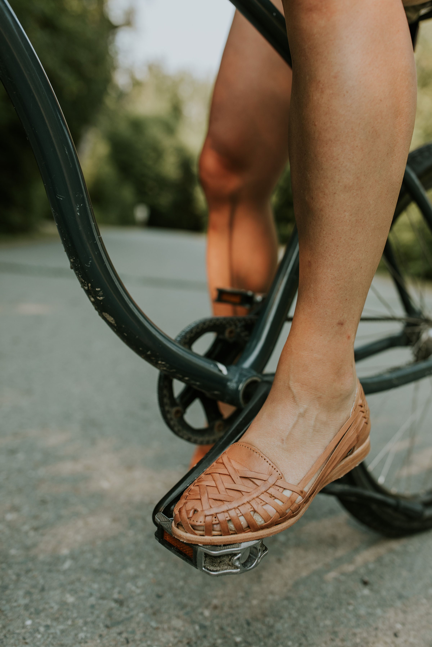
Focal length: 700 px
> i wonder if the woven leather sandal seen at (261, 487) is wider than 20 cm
No
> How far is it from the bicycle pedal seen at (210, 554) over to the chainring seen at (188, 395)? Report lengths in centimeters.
23.4
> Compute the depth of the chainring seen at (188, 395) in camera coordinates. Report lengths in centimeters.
87.3
